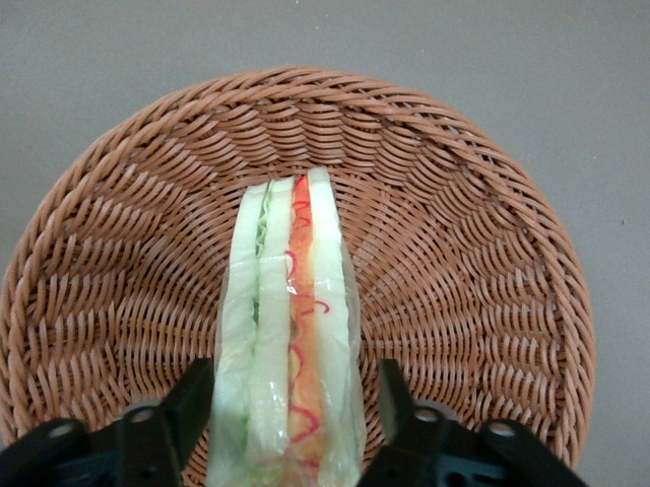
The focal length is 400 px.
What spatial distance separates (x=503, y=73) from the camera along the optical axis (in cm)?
24.0

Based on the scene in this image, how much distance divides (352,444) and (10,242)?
0.786 feet

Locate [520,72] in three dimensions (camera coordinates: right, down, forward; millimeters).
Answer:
(118, -108, 240)

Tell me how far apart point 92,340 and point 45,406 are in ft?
0.123

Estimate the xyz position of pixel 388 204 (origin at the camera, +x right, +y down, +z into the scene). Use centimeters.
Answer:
(3.5, -2.6, 22.7)

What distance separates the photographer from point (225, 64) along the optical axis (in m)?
0.235

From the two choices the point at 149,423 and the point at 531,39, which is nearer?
the point at 149,423

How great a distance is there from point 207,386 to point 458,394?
0.156m

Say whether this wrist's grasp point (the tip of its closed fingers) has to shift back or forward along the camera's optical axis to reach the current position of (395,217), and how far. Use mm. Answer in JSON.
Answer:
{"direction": "forward", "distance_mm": 65}

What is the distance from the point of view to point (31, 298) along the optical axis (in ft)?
0.628

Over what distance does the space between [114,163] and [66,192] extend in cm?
2.7

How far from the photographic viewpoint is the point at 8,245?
0.238 metres

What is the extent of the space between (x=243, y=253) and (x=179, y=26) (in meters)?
0.159

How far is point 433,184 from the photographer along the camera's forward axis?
21.2 centimetres

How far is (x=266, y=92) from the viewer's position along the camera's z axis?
0.593 feet

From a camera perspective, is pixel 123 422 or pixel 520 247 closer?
pixel 123 422

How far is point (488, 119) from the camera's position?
0.242 metres

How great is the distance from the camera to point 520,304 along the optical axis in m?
0.210

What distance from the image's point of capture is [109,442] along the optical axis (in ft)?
0.348

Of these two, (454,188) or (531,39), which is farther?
(531,39)

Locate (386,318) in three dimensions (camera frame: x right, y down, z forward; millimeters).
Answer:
(35, 41, 232)

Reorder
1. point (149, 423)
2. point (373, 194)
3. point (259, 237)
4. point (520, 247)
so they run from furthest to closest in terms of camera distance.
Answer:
point (373, 194) > point (520, 247) > point (259, 237) > point (149, 423)

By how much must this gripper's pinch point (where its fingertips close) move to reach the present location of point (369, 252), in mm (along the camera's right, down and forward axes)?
(36, -50, 64)

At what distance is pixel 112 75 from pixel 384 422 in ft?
0.793

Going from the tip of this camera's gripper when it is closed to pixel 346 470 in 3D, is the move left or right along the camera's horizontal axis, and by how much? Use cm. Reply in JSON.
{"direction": "right", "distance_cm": 1.8}

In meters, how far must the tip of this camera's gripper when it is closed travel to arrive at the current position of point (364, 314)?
0.075

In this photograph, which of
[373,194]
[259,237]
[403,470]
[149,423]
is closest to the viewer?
[403,470]
